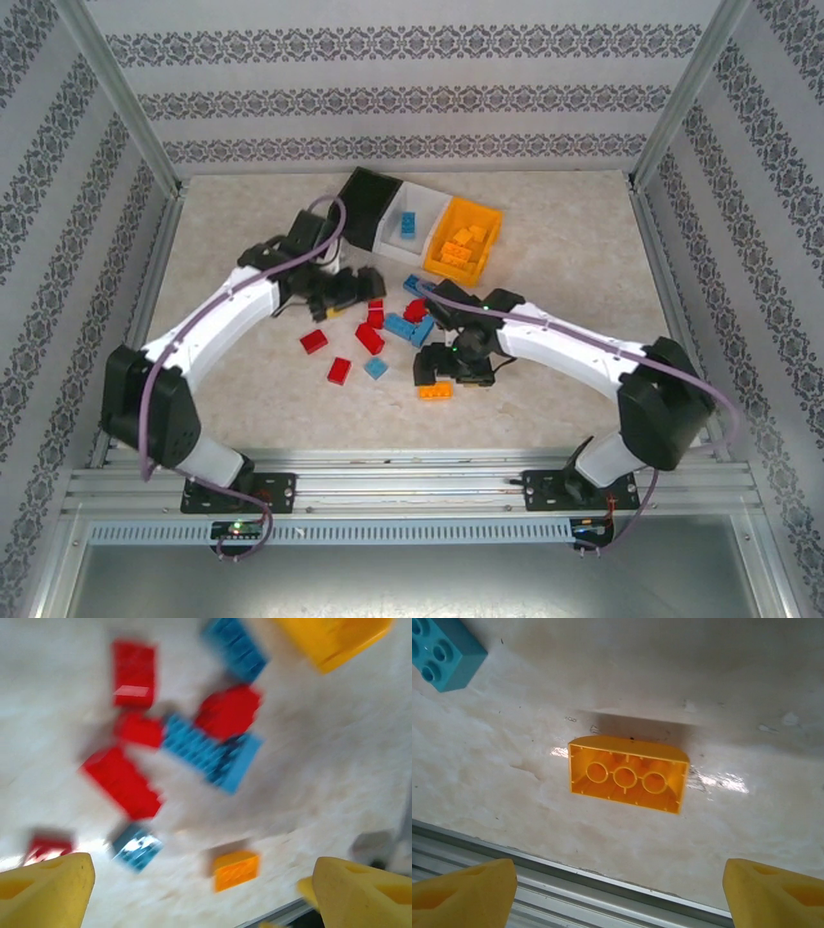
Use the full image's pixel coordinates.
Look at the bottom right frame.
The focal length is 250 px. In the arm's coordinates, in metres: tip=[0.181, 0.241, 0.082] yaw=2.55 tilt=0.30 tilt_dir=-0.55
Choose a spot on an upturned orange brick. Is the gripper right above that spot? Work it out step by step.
Upturned orange brick: pixel (627, 775)
Going straight down, the gripper lands at: (647, 800)
Gap right in the image ≈ -0.012 m
Gap up in the image ≈ 0.011 m
Image right, in the arm's axes = (cos(yaw), sin(yaw)) = (cos(2.55), sin(2.55)) = (-0.830, 0.558)
Image up, in the arm's axes = (-sin(yaw), cos(yaw)) = (-0.558, -0.830)
Move = gap right × image right + gap up × image up = -0.012 × (-0.830, 0.558) + 0.011 × (-0.558, -0.830) = (0.004, -0.016) m
Goal = tip + move = (0.181, 0.241) + (0.004, -0.016) = (0.185, 0.225) m
Length of the move = √(0.004² + (-0.016)²) = 0.016 m
Lined up (within 0.02 m)? 0.016 < 0.02, so yes
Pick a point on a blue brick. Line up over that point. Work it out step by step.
Blue brick: pixel (441, 649)
Going straight down, the gripper lands at: (647, 800)
Gap right in the image ≈ -0.116 m
Gap up in the image ≈ 0.074 m
Image right, in the arm's axes = (cos(yaw), sin(yaw)) = (cos(2.55), sin(2.55)) = (-0.830, 0.558)
Image up, in the arm's axes = (-sin(yaw), cos(yaw)) = (-0.558, -0.830)
Move = gap right × image right + gap up × image up = -0.116 × (-0.830, 0.558) + 0.074 × (-0.558, -0.830) = (0.055, -0.126) m
Goal = tip + move = (0.181, 0.241) + (0.055, -0.126) = (0.236, 0.115) m
Length of the move = √(0.055² + (-0.126)²) = 0.137 m
Lined up already (within 0.02 m)? 0.137 ≥ 0.02, so no
